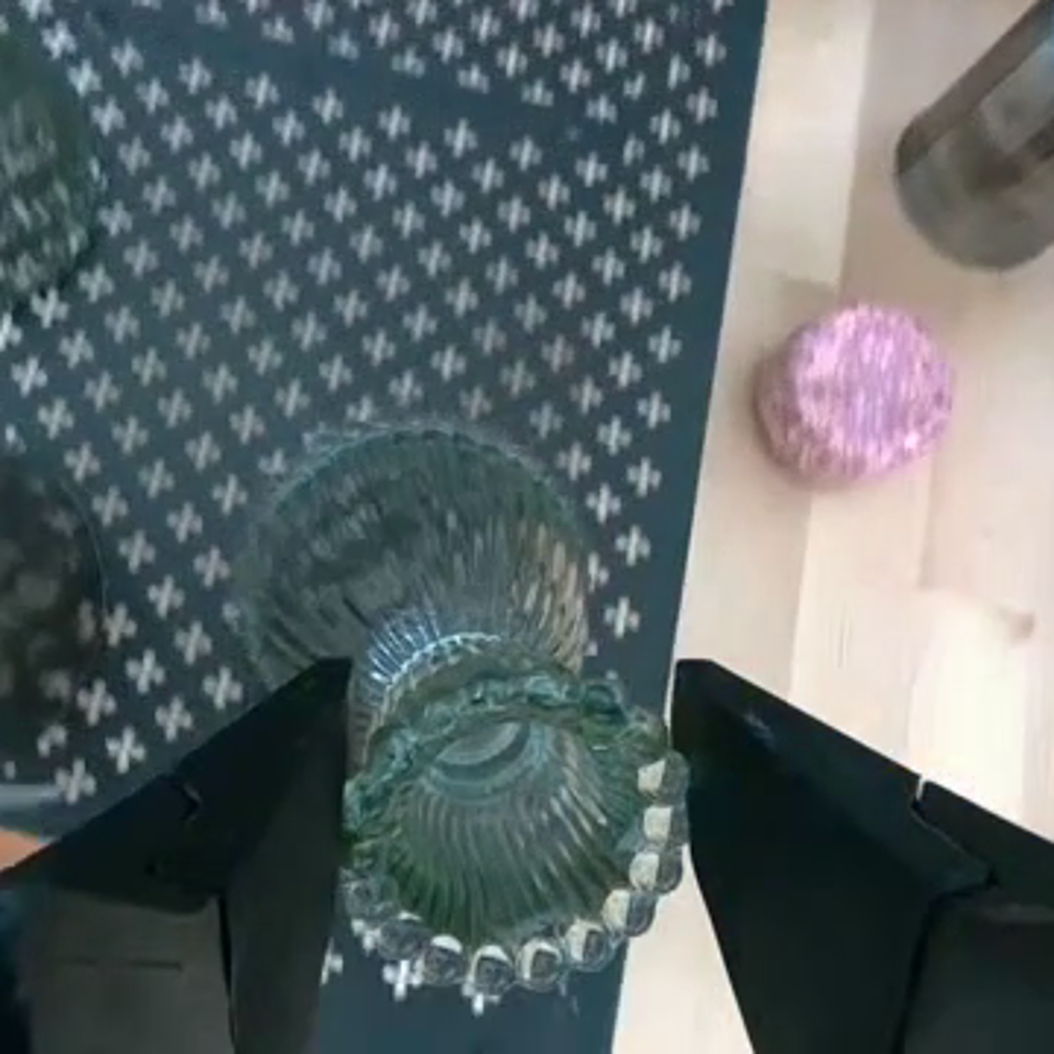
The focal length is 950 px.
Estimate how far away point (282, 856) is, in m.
0.073
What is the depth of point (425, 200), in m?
0.221
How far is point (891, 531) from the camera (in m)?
0.362
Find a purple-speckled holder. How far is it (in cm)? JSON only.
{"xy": [859, 382], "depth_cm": 33.0}
